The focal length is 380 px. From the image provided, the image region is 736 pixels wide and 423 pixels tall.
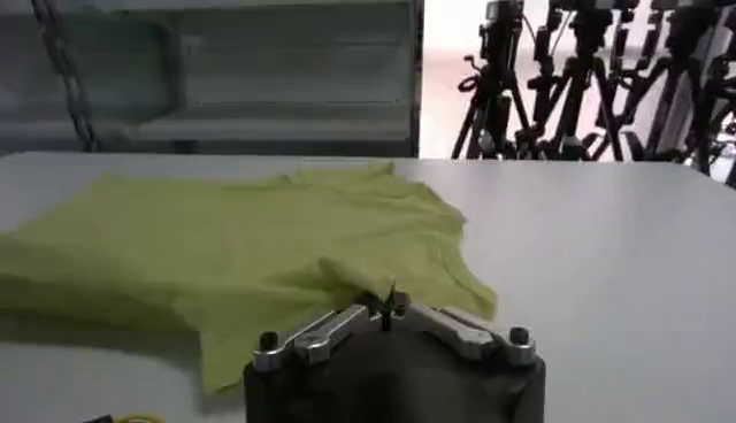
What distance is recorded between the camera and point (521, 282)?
1.066ft

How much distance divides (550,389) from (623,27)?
1330 millimetres

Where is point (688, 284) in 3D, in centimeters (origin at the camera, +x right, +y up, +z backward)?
(26.5, -5.5, -31.7)

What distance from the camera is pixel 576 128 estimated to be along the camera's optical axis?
51.10 inches

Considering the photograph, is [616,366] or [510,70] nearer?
[616,366]

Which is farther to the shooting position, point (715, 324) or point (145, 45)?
point (145, 45)

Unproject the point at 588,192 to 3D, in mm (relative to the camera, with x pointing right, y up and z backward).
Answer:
(283, 35, -496)

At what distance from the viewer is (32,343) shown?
0.273m

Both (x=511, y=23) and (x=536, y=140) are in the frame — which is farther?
(x=536, y=140)

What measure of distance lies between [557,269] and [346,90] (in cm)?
121.6

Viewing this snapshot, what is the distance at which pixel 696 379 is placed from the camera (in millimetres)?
232

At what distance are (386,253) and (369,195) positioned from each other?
14.1 centimetres

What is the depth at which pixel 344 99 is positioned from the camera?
56.07 inches

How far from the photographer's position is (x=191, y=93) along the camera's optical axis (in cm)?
147.4

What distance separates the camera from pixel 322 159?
2.152 ft

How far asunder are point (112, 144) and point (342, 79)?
0.778 meters

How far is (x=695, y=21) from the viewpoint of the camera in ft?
3.444

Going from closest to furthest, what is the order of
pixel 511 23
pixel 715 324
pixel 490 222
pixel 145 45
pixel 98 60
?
1. pixel 715 324
2. pixel 490 222
3. pixel 511 23
4. pixel 98 60
5. pixel 145 45

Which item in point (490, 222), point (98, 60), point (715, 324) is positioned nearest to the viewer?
point (715, 324)

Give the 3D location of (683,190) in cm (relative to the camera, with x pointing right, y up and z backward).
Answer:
(41.1, 3.8, -49.7)

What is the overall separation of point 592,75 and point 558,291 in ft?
3.679

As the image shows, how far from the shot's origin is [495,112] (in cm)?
106.7

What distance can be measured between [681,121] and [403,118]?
861 millimetres
